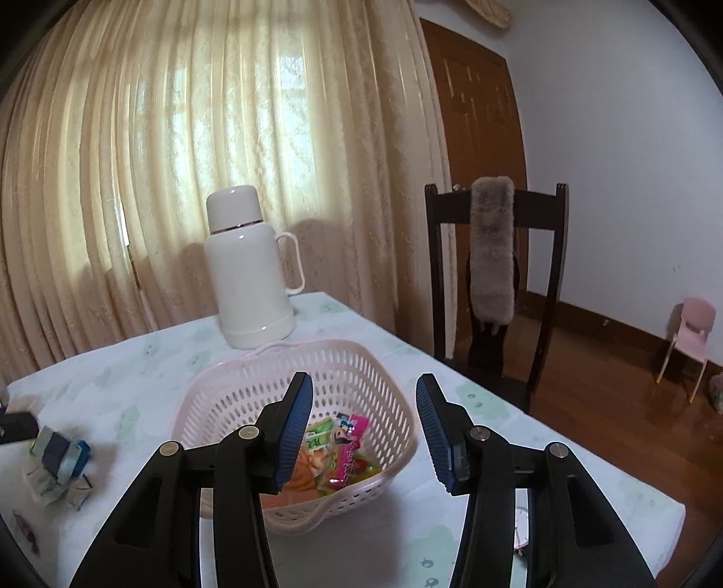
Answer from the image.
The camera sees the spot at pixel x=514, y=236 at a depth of 59.3 centimetres.
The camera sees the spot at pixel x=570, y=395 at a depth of 110.3 centimetres.
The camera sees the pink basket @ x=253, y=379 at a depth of 23.6 centimetres.
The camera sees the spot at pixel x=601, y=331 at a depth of 144.9 centimetres.
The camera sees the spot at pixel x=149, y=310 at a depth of 78.7 centimetres.
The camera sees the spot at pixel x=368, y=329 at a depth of 42.6 centimetres.
